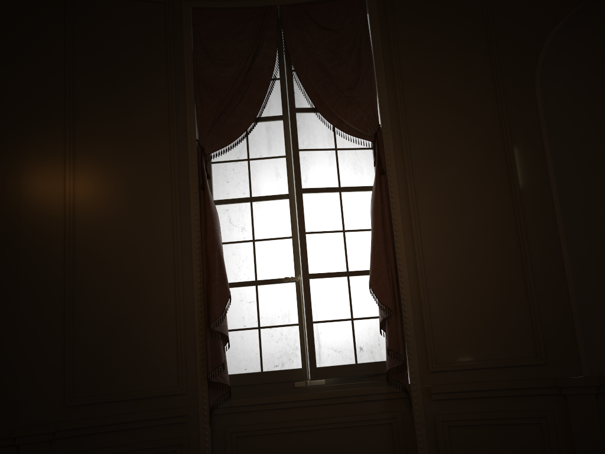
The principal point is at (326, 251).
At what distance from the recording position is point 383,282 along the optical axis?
3.41 m

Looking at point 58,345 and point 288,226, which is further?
point 288,226

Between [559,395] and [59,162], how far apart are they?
11.2ft

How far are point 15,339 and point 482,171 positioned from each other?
3046mm

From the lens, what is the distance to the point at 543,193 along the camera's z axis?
325 centimetres

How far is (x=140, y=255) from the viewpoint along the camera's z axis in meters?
3.43

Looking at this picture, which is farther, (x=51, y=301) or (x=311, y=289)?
(x=311, y=289)

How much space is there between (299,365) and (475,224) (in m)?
1.53

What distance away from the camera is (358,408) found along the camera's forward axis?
360cm

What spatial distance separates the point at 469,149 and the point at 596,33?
1.10m

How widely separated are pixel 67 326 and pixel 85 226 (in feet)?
2.09

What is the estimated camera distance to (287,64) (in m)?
3.92

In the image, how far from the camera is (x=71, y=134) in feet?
11.2

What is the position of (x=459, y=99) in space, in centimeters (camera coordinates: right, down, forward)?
(90, -103, 355)

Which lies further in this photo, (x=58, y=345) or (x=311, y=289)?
(x=311, y=289)

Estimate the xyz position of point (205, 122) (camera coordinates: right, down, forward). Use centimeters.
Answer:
(-86, -91, 371)

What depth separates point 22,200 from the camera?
3.22 meters

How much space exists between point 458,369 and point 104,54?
10.4 ft

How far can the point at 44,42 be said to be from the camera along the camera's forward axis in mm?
3471

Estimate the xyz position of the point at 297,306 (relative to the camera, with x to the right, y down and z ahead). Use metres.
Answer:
(-0.21, 0.39, 3.71)

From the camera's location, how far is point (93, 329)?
128 inches
